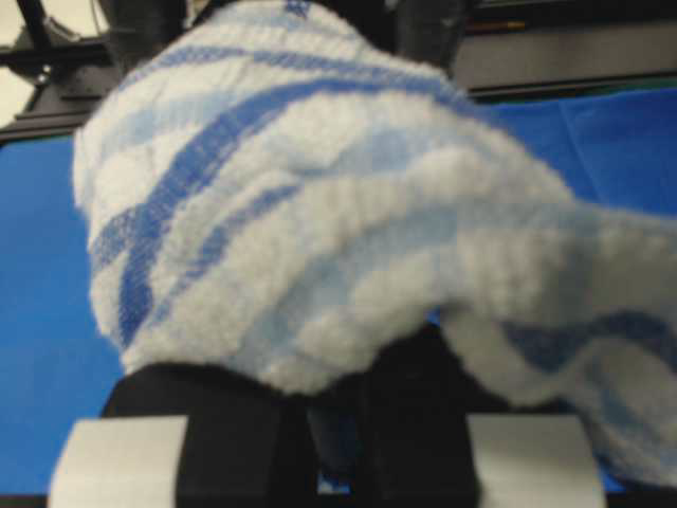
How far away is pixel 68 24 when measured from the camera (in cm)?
74.8

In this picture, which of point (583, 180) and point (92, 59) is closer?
point (583, 180)

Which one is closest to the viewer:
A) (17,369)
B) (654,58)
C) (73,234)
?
(17,369)

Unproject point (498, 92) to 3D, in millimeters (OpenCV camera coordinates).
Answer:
(145, -151, 603)

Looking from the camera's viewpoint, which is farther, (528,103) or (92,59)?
(92,59)

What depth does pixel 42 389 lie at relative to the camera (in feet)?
1.385

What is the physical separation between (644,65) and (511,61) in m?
0.122

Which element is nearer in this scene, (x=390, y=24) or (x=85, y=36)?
(x=390, y=24)

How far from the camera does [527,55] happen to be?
0.672m

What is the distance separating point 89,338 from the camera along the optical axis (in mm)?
449

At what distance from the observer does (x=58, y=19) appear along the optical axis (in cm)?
73.7

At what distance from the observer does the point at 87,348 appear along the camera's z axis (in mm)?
443

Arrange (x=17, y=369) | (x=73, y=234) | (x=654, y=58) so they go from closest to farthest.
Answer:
1. (x=17, y=369)
2. (x=73, y=234)
3. (x=654, y=58)

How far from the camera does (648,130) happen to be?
559 mm

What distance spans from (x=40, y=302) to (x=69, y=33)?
14.72 inches

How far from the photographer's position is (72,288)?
482 millimetres

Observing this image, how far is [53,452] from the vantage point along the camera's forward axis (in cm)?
39.1

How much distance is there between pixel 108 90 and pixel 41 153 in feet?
0.357

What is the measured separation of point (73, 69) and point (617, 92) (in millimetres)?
534

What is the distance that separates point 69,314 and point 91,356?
1.72 inches

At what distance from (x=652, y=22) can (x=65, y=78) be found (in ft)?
1.975

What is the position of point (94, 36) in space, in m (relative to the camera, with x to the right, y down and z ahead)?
(-0.256, -0.244, 0.734)

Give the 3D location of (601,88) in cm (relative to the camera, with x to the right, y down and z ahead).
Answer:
(23.6, -15.6, 60.5)
